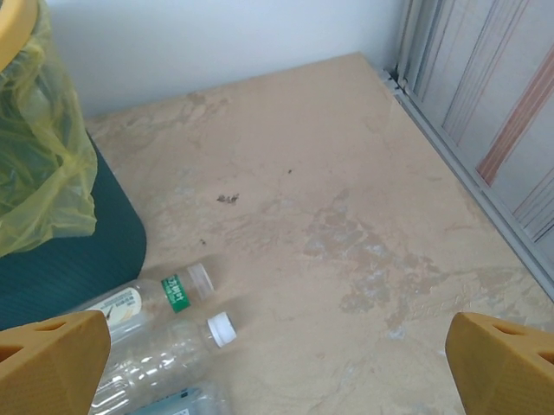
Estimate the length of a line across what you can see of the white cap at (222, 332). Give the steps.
True span ≈ 3.0 cm
Endpoints: (215, 316), (228, 343)
Apparent span = √((228 − 215)² + (343 − 316)²) = 30 px
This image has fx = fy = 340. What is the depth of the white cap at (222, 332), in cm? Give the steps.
Depth = focal length × true span / apparent span = 340 × 3.0 / 30 = 34.0 cm
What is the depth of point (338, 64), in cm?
65.2
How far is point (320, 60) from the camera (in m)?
0.664
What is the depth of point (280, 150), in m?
0.537
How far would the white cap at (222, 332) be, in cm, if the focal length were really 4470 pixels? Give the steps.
Depth = focal length × true span / apparent span = 4470 × 3.0 / 30 = 447.0 cm
